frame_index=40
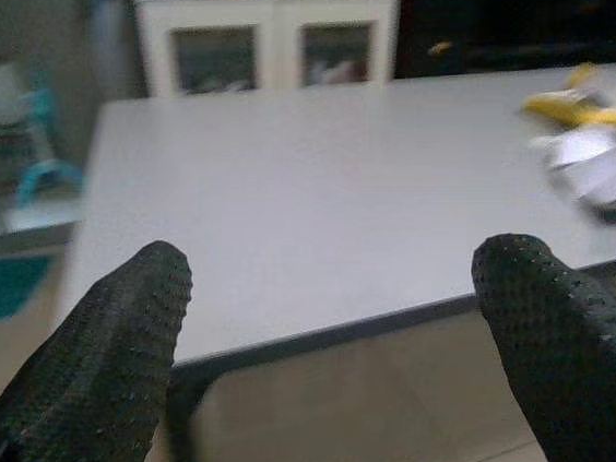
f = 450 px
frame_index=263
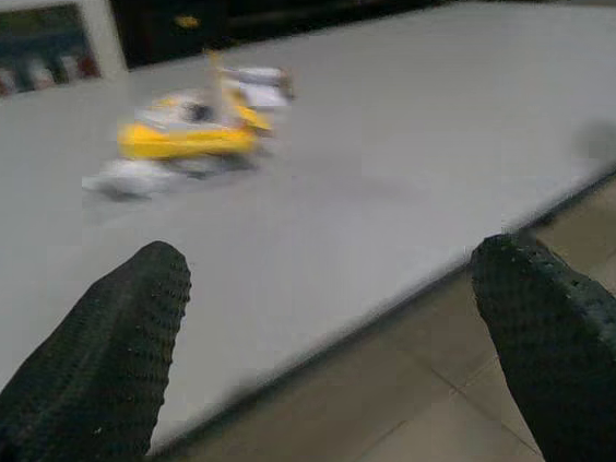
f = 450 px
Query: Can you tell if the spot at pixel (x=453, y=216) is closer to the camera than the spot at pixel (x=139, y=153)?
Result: Yes.
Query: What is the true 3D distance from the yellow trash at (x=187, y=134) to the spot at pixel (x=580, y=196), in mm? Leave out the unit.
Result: 316
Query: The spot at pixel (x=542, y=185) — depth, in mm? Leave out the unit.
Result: 348
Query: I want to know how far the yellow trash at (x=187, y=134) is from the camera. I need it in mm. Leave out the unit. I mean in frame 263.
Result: 378
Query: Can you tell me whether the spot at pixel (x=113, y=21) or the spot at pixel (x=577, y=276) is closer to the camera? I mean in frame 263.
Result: spot at pixel (x=577, y=276)
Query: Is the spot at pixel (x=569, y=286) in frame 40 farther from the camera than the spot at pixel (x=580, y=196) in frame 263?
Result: No.
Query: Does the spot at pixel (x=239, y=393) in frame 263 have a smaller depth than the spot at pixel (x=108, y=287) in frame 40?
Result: No.
